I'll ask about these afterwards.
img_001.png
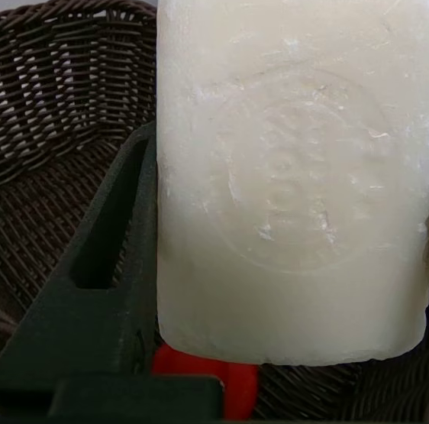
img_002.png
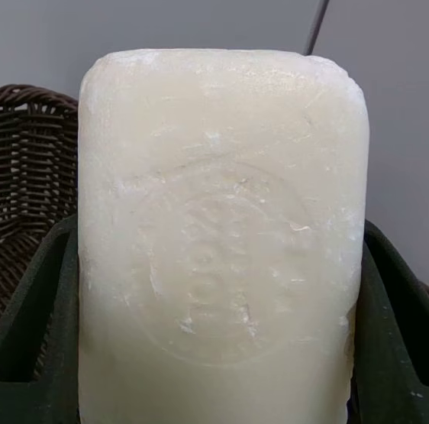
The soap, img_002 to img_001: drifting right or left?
right
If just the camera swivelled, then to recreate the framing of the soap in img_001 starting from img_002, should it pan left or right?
left
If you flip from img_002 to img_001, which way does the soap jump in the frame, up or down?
up
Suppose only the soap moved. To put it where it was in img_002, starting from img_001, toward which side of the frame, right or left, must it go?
left
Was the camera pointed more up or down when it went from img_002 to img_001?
down
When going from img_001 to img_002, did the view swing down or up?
up
